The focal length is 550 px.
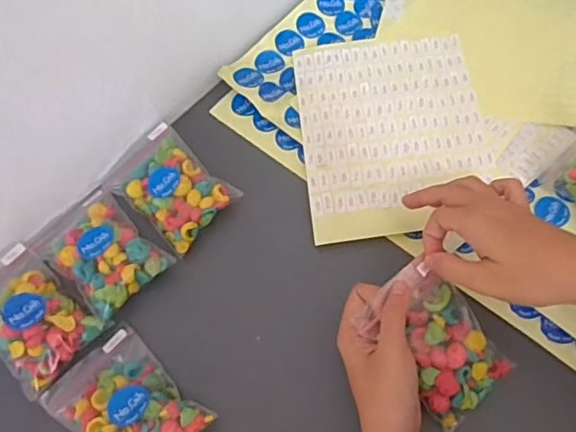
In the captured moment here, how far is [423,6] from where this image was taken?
1.777 ft

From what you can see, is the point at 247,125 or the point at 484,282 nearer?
the point at 484,282

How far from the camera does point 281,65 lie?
53.8cm

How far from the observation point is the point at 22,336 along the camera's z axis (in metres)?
0.428

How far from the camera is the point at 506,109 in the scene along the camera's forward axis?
481 mm

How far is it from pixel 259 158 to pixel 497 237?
0.791ft

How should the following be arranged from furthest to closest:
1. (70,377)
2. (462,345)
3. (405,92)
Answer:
(405,92), (70,377), (462,345)

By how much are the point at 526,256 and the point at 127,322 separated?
0.983ft

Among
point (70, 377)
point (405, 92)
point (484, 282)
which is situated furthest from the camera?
point (405, 92)

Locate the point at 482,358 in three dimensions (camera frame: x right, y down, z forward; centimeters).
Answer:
(13.7, 10.0, 36.9)

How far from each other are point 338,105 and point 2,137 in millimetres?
269

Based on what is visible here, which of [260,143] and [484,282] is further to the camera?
[260,143]

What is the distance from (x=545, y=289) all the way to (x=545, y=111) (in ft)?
0.749

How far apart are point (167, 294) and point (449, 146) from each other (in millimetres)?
268

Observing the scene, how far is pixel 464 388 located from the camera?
36.8 cm

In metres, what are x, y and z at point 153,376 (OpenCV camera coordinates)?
(-0.098, 0.119, 0.414)

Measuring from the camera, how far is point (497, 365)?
38.1 centimetres

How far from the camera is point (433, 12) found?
1.763 feet

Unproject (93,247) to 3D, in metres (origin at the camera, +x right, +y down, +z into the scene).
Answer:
(-0.152, 0.025, 0.451)

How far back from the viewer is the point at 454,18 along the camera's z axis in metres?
0.532

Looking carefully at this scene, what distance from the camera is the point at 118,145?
0.497m

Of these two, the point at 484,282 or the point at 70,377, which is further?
the point at 70,377

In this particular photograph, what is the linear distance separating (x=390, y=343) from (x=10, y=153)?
30.8 cm
